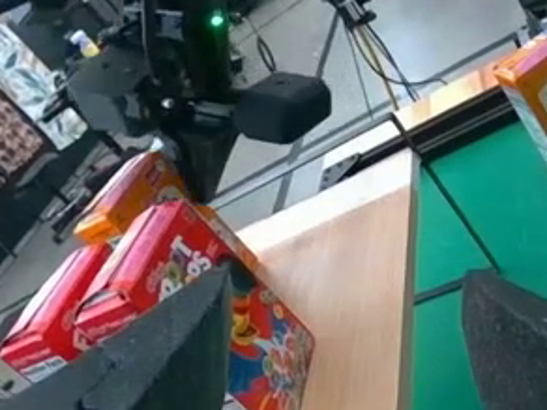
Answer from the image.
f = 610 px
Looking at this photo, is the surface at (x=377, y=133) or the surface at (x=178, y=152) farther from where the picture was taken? the surface at (x=377, y=133)
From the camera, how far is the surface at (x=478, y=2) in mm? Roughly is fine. 3353 mm
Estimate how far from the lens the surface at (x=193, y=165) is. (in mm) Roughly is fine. 425 mm
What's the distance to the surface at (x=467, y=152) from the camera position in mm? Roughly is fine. 687 mm
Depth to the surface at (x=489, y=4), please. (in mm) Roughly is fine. 3257 mm
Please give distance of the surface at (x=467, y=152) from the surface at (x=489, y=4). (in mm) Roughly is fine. 2937 mm
